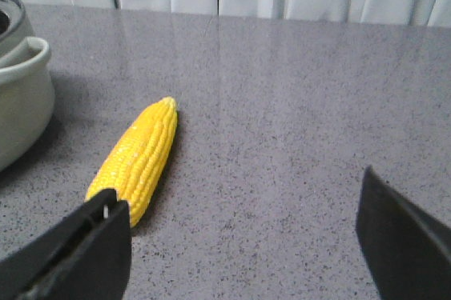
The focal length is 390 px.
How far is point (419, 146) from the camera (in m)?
0.444
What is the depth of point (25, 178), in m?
0.391
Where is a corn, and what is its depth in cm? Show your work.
Location: (132, 168)
Opposite edges: (117, 142), (162, 168)
Apparent size = √((162 - 117)² + (168 - 142)²) = 52 px
True size ≈ 4.8 cm
Distance from the camera = focal length × true size / apparent size = 390 × 4.8 / 52 = 36.0 cm
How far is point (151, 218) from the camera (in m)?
0.355
